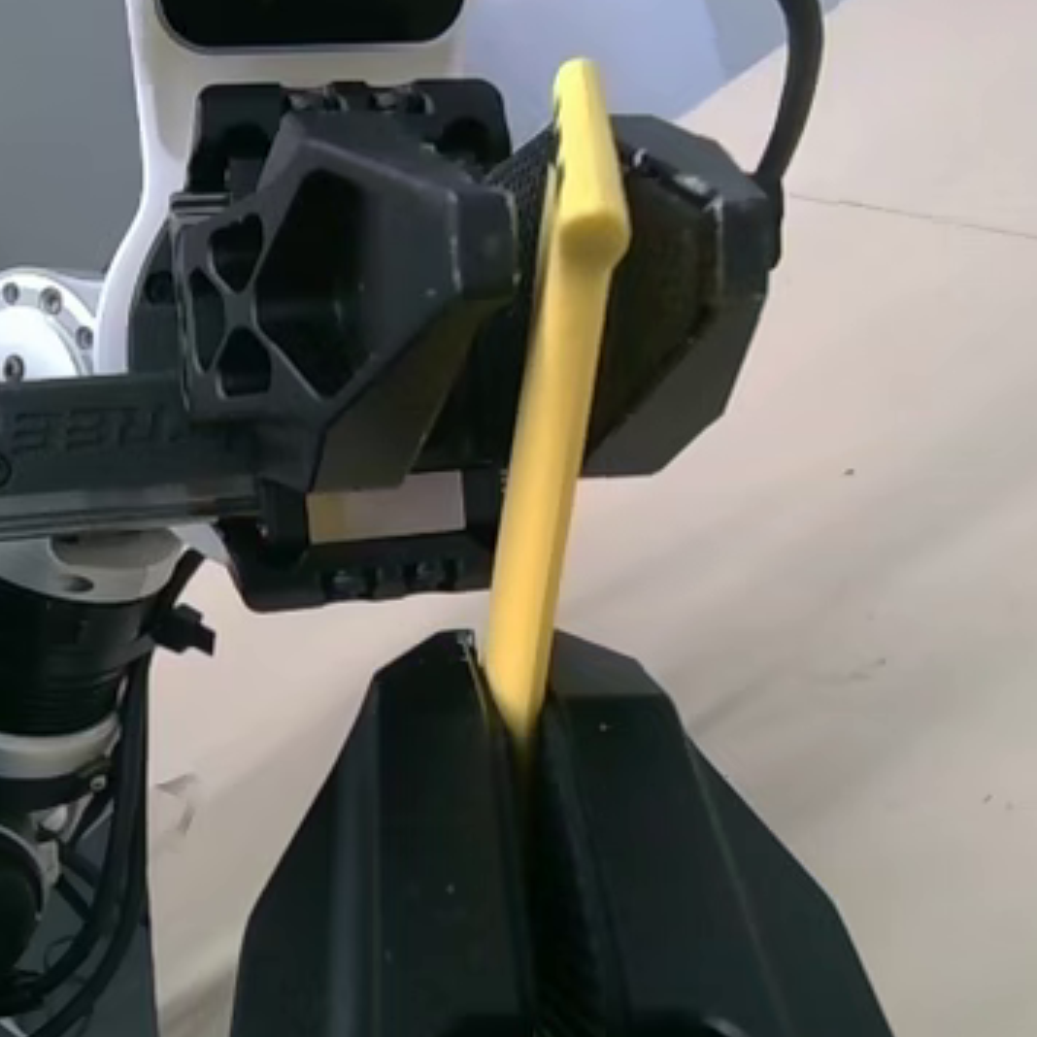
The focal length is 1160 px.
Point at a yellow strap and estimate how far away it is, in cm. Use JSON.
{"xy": [584, 217], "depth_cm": 6.9}
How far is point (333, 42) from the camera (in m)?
0.155
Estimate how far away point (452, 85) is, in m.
0.152
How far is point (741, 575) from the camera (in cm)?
35.0
